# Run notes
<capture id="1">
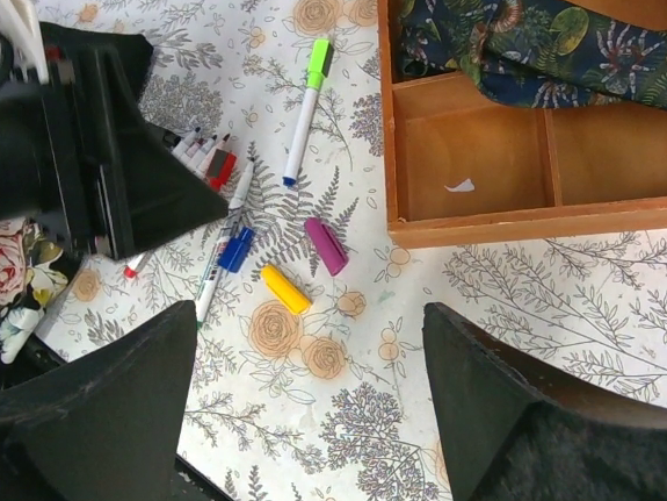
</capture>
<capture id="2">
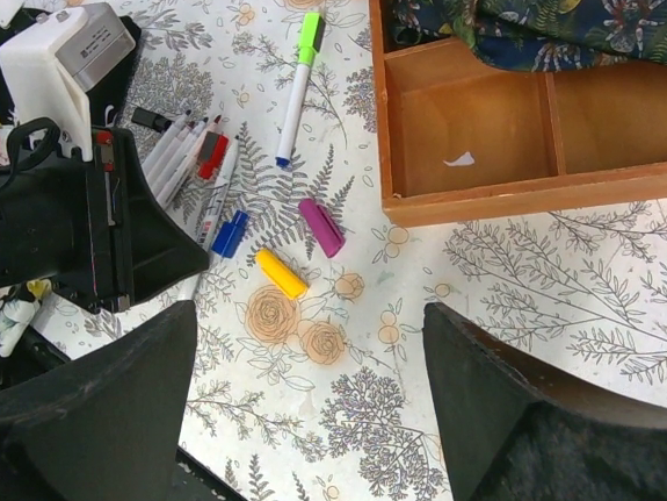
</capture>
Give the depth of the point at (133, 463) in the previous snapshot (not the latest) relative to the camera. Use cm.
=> Approximately 9.6 cm.
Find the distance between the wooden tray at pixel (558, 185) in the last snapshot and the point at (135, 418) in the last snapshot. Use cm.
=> About 21.6 cm.
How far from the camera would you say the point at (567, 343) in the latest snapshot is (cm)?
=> Roughly 27.5 cm from the viewpoint.
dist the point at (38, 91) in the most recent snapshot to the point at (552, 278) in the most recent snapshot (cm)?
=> About 28.3 cm apart.
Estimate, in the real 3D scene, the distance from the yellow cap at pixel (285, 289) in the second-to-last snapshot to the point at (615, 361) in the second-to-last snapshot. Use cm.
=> My estimate is 19.8 cm.
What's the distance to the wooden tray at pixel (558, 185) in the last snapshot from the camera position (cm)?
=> About 24.2 cm.
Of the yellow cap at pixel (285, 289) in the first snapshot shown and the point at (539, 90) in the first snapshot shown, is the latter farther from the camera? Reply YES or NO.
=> NO
